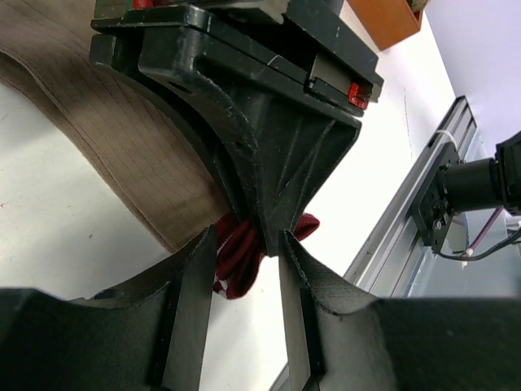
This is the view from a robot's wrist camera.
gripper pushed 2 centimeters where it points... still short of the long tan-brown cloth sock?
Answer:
yes
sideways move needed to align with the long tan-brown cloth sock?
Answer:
From here, 5.9 centimeters left.
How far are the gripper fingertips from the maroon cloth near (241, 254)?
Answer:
roughly 1.0 centimeters
